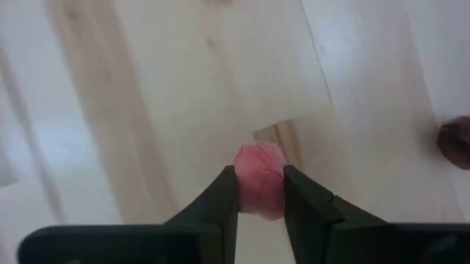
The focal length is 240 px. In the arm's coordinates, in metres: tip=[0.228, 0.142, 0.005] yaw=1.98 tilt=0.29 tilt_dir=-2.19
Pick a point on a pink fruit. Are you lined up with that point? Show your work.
Pink fruit: at (260, 180)
Where the gripper would land: (258, 173)
Error right in the picture ≈ 0.002 m
Error up in the picture ≈ 0.002 m
Picture right, in the arm's axes = (cos(yaw), sin(yaw)) = (cos(1.98), sin(1.98)) = (-0.398, 0.917)
Picture up, in the arm's axes = (-sin(yaw), cos(yaw)) = (-0.917, -0.398)
Move = error right · picture right + error up · picture up = 0.002 · (-0.398, 0.917) + 0.002 · (-0.917, -0.398) = (-0.003, 0.001) m
Goal = tip + move = (0.228, 0.142) + (-0.003, 0.001) = (0.225, 0.143) m
Length of the move = √((-0.003)² + 0.001²) = 0.003 m
Lined up (within 0.02 m)? 0.003 < 0.02, so yes
